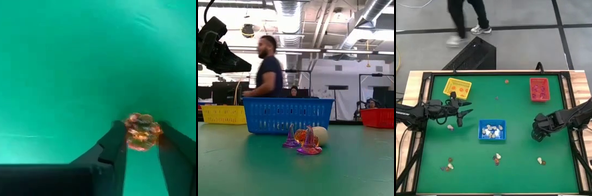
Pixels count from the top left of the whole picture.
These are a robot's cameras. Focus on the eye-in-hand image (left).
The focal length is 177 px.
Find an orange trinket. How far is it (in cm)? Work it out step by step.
Pixel: (140, 131)
Edges: (142, 113), (146, 150)
Size in the image = √((146 - 142)² + (150 - 113)²) = 37 px
Actual size ≈ 2.1 cm
Depth = focal length × actual size / size in the image = 177 × 2.1 / 37 = 10.0 cm
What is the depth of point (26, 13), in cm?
9.6
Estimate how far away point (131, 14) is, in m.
0.09
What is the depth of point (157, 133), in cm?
9.7
